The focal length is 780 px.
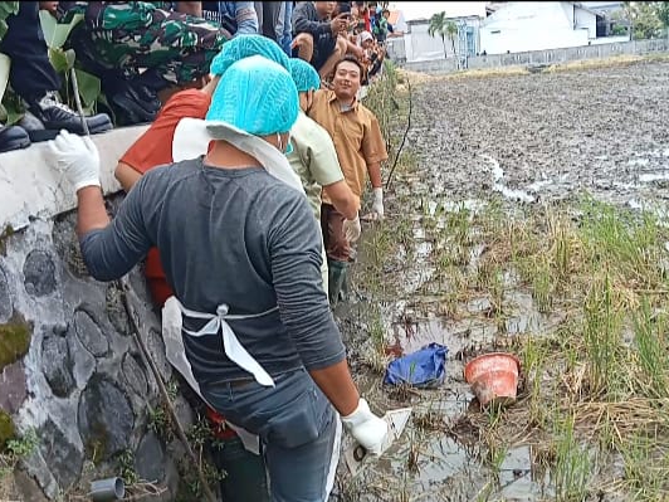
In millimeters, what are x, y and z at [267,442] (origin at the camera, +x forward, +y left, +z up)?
(2076, 178, -508)

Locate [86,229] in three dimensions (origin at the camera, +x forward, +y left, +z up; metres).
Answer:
(2.15, 0.67, 0.06)

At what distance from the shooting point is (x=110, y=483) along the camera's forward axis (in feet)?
6.20

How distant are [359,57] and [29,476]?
347cm

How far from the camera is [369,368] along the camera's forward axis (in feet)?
12.2

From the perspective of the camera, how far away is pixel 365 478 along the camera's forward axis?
2848mm

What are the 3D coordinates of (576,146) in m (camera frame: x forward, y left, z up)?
(7.80, -2.47, 1.07)

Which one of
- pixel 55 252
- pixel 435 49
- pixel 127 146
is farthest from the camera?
pixel 435 49

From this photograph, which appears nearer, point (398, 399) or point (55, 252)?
point (55, 252)

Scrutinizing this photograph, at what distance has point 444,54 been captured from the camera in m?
5.67

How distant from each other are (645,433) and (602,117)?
6.54 m

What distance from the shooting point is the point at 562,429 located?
2831mm

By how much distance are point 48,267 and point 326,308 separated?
89 cm

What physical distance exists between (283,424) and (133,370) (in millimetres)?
731

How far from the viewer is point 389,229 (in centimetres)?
582

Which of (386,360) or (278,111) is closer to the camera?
(278,111)

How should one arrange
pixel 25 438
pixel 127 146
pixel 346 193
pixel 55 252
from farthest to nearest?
pixel 346 193, pixel 127 146, pixel 55 252, pixel 25 438

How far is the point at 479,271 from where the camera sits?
4696 millimetres

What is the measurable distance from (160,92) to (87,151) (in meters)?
1.15

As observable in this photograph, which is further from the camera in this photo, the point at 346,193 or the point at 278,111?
the point at 346,193

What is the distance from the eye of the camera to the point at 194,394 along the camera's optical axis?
2.72 meters

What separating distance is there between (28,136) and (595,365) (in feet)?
7.37

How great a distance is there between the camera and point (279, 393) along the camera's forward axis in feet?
6.52
